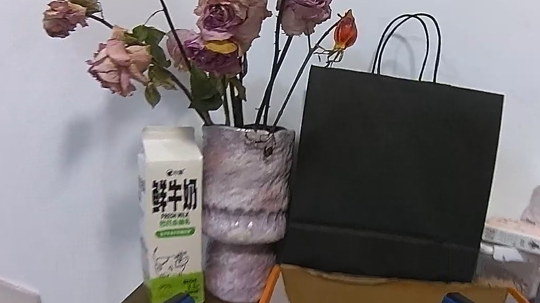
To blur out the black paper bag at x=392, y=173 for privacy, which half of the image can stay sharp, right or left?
left
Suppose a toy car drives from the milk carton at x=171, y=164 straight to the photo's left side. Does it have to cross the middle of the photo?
no
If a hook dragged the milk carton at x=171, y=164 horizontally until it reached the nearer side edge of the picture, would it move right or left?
left
